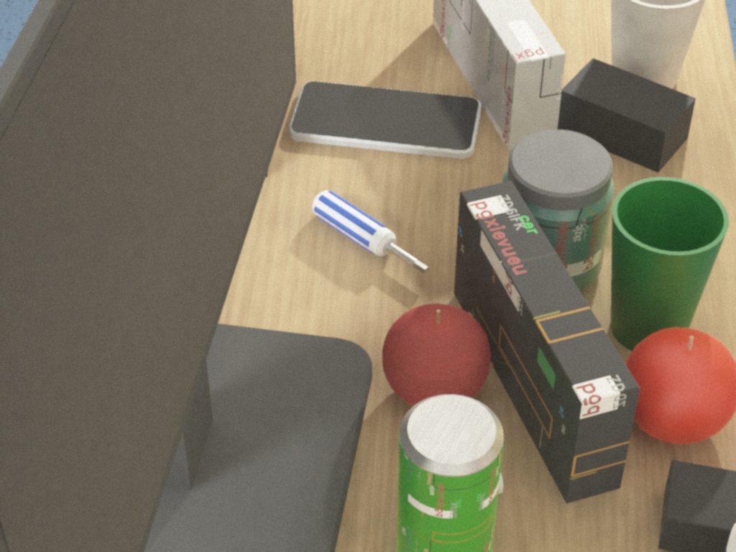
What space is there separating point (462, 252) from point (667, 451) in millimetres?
182

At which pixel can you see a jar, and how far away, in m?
[566,195], 0.939 m

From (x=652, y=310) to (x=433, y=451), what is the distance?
0.249 m

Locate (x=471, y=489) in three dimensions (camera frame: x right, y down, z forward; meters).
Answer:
(0.052, 0.107, 0.746)

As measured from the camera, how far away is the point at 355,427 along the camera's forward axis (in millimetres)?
911

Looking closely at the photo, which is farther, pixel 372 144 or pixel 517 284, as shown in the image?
pixel 372 144

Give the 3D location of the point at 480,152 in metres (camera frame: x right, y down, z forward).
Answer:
(0.085, -0.093, 1.113)

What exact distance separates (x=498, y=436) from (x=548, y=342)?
11.4 centimetres

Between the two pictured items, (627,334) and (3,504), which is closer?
(3,504)

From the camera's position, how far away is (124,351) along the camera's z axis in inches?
26.05

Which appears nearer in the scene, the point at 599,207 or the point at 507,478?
the point at 507,478

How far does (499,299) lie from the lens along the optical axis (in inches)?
36.01

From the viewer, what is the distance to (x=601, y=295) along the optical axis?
3.301 ft

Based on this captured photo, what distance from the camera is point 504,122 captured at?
1109 millimetres

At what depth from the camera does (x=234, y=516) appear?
0.864 meters

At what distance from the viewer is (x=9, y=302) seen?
0.510 metres

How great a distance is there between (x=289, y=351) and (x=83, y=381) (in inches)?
14.02

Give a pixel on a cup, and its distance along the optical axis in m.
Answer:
(654, 274), 0.905 m

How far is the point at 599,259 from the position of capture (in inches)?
39.26
